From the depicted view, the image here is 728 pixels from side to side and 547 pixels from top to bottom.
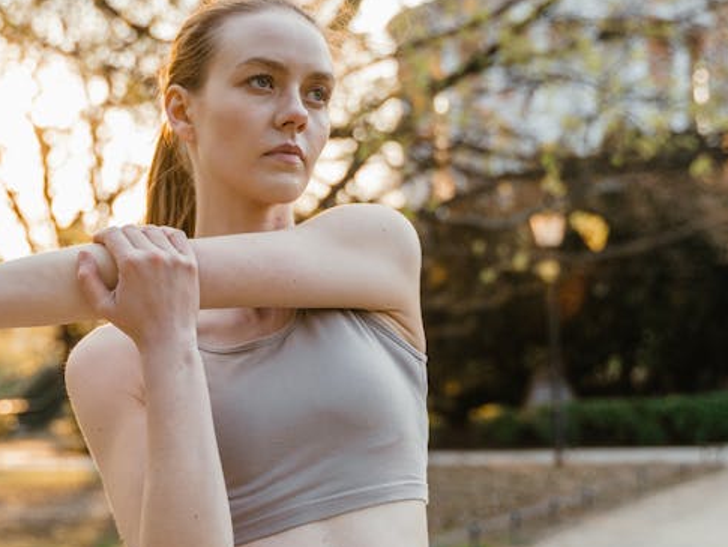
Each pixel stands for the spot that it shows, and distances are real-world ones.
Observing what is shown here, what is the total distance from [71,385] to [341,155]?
8466 millimetres

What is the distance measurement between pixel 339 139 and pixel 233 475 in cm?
837

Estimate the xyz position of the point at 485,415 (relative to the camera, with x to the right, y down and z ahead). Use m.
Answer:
(2.47, 2.88, 27.77)

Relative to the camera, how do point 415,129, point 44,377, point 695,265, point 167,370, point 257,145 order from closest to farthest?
point 167,370 → point 257,145 → point 415,129 → point 695,265 → point 44,377

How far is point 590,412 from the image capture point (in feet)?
86.7

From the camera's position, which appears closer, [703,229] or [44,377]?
[703,229]

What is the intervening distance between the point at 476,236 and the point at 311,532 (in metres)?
19.3

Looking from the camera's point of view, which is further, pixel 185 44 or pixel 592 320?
pixel 592 320

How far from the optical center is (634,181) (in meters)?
16.1

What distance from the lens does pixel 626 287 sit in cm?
2798

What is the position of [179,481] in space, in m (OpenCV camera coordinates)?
(-0.20, 0.22, 1.42)

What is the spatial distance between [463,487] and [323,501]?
16.5 m

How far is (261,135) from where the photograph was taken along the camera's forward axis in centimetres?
169

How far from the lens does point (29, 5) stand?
33.7 feet

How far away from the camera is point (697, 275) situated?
27.7 metres

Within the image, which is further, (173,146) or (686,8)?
(686,8)

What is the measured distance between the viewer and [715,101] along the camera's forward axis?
36.5 feet

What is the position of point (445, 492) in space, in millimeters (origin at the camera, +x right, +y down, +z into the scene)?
(1024, 2777, 17376)

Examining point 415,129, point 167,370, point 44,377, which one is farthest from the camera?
point 44,377

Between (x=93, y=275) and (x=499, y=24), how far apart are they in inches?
369

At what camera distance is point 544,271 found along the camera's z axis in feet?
53.1

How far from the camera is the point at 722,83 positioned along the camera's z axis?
38.2 ft

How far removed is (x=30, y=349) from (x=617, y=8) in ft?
104
